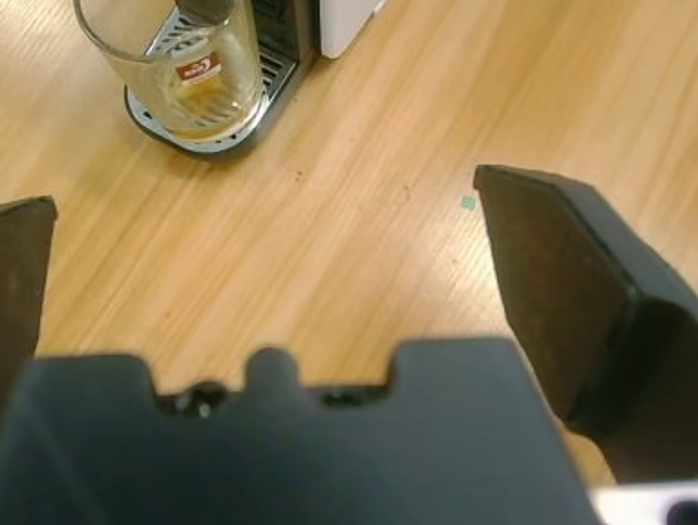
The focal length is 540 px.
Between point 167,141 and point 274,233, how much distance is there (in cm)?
7.7

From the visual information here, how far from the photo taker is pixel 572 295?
93 millimetres

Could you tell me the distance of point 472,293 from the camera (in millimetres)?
292

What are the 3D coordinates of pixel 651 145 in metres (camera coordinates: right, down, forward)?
(0.160, -0.063, 0.313)

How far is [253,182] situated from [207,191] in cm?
2.7

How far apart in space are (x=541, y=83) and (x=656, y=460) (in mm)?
278

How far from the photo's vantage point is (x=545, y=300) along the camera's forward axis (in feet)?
0.33

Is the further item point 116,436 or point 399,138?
point 399,138

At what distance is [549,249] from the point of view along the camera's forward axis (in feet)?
0.32

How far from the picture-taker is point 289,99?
0.995 feet

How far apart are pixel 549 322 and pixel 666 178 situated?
254mm

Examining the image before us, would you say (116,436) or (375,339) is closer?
(116,436)

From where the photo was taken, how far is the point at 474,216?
302 mm

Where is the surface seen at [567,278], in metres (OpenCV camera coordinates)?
(0.035, 0.002, 0.094)

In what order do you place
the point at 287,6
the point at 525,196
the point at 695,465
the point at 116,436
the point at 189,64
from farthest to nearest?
1. the point at 287,6
2. the point at 189,64
3. the point at 525,196
4. the point at 695,465
5. the point at 116,436

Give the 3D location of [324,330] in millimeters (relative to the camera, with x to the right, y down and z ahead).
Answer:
(-13, 35, 285)

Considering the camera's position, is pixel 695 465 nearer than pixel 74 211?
Yes

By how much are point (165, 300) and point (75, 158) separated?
0.11 metres

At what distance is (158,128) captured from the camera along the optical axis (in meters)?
0.28

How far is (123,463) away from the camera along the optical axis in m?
0.05

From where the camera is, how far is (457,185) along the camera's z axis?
30.5cm

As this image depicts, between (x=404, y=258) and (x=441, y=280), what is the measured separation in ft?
0.07

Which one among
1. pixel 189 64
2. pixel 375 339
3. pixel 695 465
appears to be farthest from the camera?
pixel 375 339
